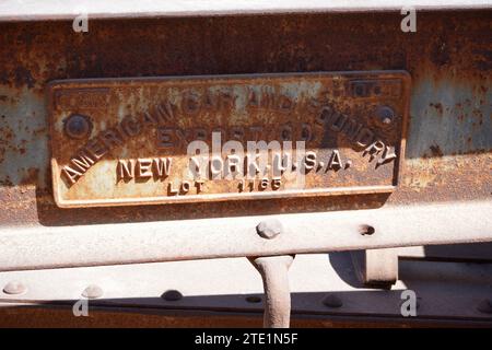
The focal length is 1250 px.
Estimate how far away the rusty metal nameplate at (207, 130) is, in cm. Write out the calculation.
Opposite edges: (49, 141), (407, 128)
True span ≈ 36.1 cm
Span in pixels = √((407 − 49)² + (141 − 128)²) = 358 px
Depth = focal length × true span ÷ span in pixels = 1250 × 36.1 ÷ 358 = 126.0 cm
